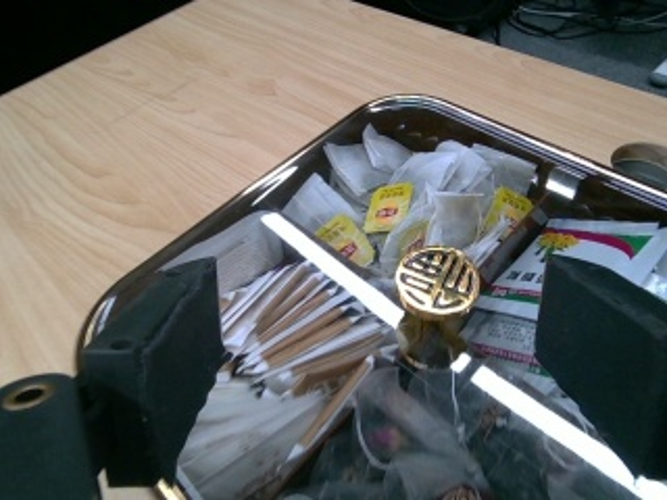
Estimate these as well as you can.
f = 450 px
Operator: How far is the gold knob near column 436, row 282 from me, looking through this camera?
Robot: In camera coordinates, the gold knob near column 436, row 282 has a depth of 17.9 centimeters.
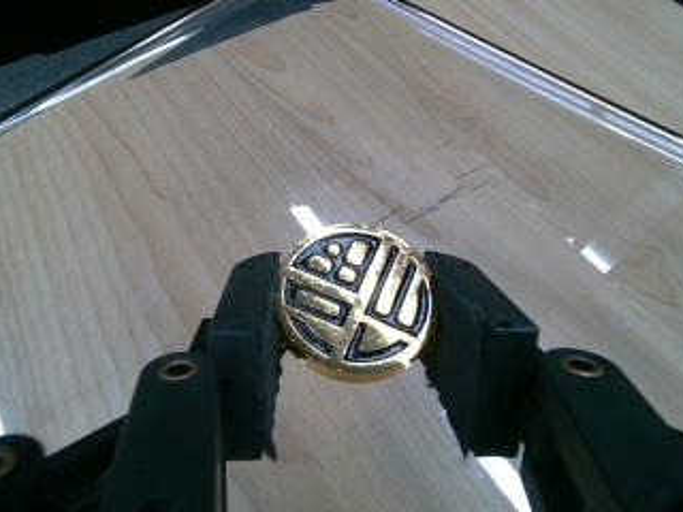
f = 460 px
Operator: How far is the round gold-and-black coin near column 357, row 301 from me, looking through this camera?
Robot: In camera coordinates, the round gold-and-black coin near column 357, row 301 has a depth of 9.2 centimeters.
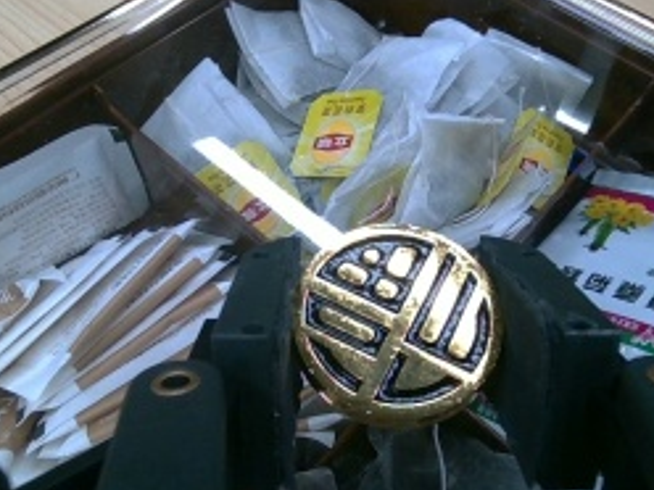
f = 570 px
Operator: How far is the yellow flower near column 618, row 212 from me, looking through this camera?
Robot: In camera coordinates, the yellow flower near column 618, row 212 has a depth of 18.1 centimeters.
